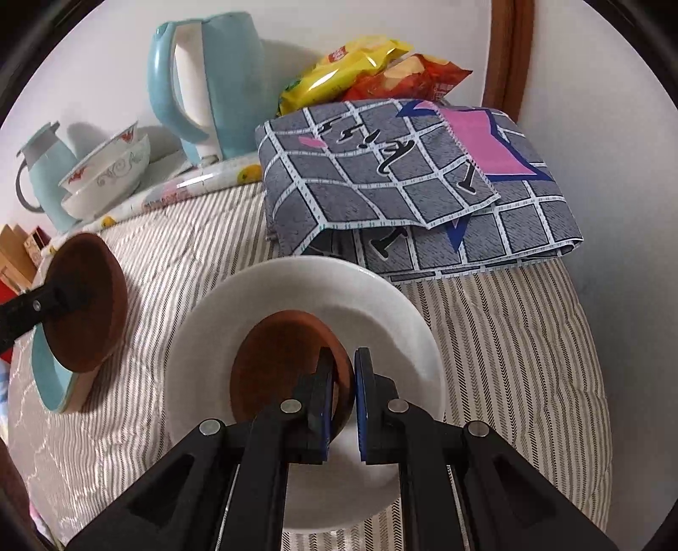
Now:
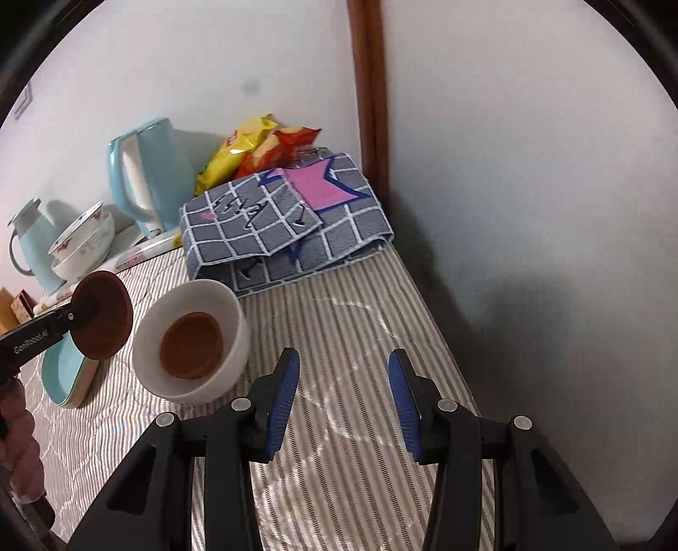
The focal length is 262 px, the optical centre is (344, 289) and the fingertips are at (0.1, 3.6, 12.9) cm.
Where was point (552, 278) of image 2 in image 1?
out of view
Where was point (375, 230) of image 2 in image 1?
[568, 232]
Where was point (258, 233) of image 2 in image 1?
[403, 186]
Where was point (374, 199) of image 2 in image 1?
[556, 186]
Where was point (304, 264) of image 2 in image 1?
[471, 252]
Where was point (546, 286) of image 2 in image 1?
out of view
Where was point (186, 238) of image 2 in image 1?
[276, 170]
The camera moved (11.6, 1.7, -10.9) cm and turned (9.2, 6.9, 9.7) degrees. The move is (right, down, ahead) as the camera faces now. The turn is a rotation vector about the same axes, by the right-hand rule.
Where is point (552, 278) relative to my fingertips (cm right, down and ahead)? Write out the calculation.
Match in image 1: out of view, so can't triangulate
Estimated depth ≈ 20.1 cm
Right of the camera ≈ 20.8 cm
Down from the camera ≈ -1.1 cm
From the fingertips = (right, down, depth) - fingertips = (20.8, -1.1, 20.1) - (0.1, 3.6, 12.9) = (20.7, -4.7, 7.2) cm
Between the fingers? no
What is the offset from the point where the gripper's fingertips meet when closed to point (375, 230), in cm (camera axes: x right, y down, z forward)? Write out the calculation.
Match in image 1: (568, 232)
Lens distortion: too large to triangulate
Estimated depth ≈ 28.1 cm
Right of the camera = (x - centre x) × depth / focal length = (375 - 344) × 28.1 / 262 = 3.3 cm
Down from the camera = (y - centre y) × depth / focal length = (230 - 289) × 28.1 / 262 = -6.3 cm
From the fingertips = (right, down, depth) - fingertips = (3.3, -6.3, 28.1) - (0.1, 3.6, 12.9) = (3.2, -9.9, 15.2) cm
Between the fingers? no
